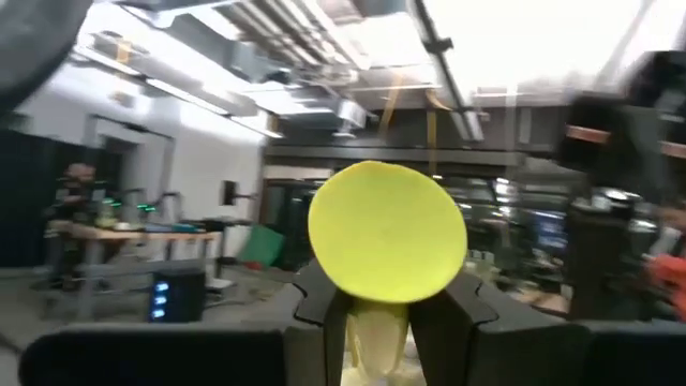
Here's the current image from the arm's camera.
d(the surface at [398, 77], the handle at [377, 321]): 14.4 feet
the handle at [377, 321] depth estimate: 0.3 feet
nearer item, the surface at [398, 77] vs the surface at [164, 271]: The surface at [164, 271]
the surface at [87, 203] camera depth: 11.2 feet
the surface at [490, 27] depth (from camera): 9.7 feet
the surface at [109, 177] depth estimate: 13.2 feet
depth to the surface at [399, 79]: 13.9 feet
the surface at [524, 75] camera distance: 11.8 feet
